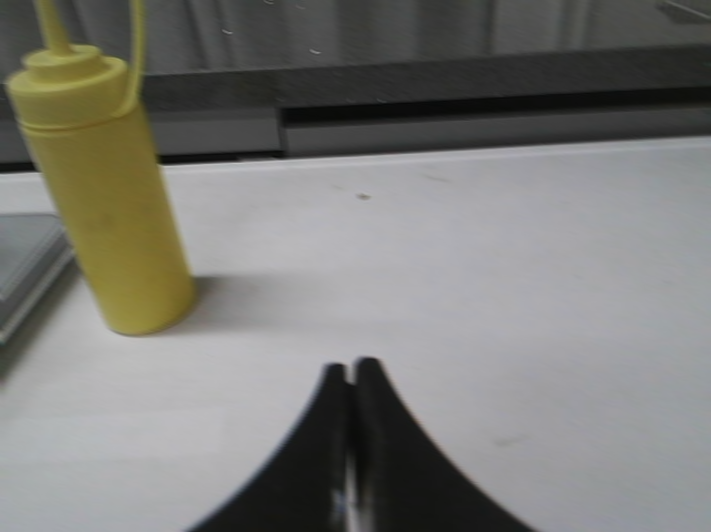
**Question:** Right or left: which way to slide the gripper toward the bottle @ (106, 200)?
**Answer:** The bottle @ (106, 200)? left.

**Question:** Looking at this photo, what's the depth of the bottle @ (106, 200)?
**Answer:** 297 millimeters or so.

